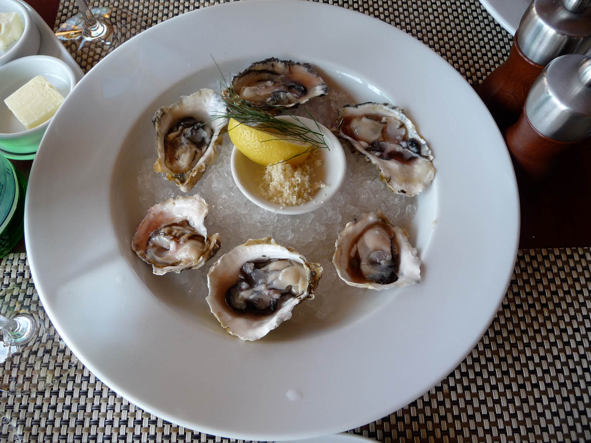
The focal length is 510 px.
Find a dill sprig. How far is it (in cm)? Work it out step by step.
Position in the image: (268, 120)
Opposite edges: (221, 95), (328, 148)
Span in pixels = sqrt((328 - 221)**2 + (148 - 95)**2) = 119 px
Physical span ~ 7.7 cm
Depth = focal length * physical span / span in pixels = 510 * 7.7 / 119 = 33.0 cm
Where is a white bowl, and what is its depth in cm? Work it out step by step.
Position in the image: (327, 172)
Opposite edges: (236, 185), (346, 164)
Span in pixels = sqrt((346 - 236)**2 + (185 - 164)**2) = 112 px
Physical span ~ 7.3 cm
Depth = focal length * physical span / span in pixels = 510 * 7.3 / 112 = 33.2 cm
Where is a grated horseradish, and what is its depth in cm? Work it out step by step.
Position in the image: (291, 181)
Opposite edges: (260, 191), (321, 164)
Span in pixels = sqrt((321 - 260)**2 + (191 - 164)**2) = 67 px
Physical span ~ 4.3 cm
Depth = focal length * physical span / span in pixels = 510 * 4.3 / 67 = 32.7 cm
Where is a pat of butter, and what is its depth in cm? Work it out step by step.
Position in the image: (34, 102)
Opposite edges: (12, 113), (58, 91)
Span in pixels = sqrt((58 - 12)**2 + (113 - 91)**2) = 51 px
Physical span ~ 3.3 cm
Depth = focal length * physical span / span in pixels = 510 * 3.3 / 51 = 33.0 cm
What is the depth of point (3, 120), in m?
0.343
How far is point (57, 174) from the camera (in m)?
0.309
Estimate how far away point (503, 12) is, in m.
0.372
